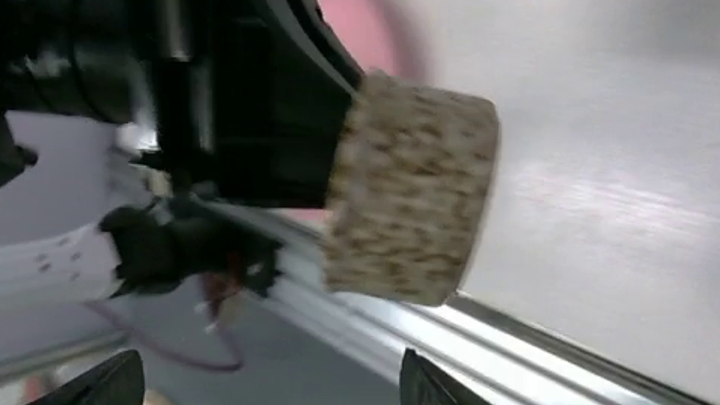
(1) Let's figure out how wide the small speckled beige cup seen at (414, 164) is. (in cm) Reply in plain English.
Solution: To fit around the small speckled beige cup seen at (414, 164), the fingers should spread 4.2 cm.
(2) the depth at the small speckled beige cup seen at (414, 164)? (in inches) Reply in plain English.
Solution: Relative to the camera, the small speckled beige cup seen at (414, 164) sits at a depth of 6.3 in.
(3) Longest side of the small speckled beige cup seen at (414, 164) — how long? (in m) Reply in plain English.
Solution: Measured end to end, the small speckled beige cup seen at (414, 164) is approximately 0.062 m.
